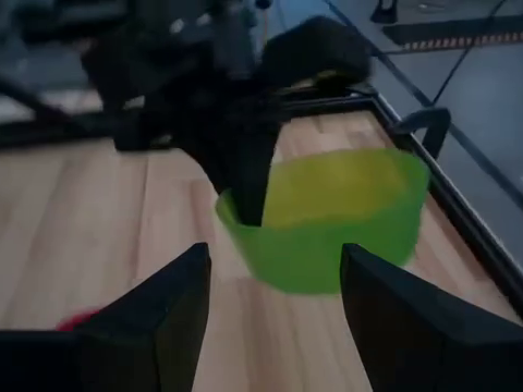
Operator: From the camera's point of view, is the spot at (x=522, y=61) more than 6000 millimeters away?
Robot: No.
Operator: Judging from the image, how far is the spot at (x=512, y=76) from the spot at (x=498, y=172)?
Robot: Around 113.2 centimeters, point to point.
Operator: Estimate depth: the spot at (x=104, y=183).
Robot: The camera is 51.8 centimeters from the spot at (x=104, y=183).
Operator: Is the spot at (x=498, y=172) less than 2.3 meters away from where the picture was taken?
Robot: Yes.
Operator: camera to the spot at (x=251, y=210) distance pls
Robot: It's about 23.6 centimeters away.
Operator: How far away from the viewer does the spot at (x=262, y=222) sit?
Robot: The depth is 26.0 centimeters.
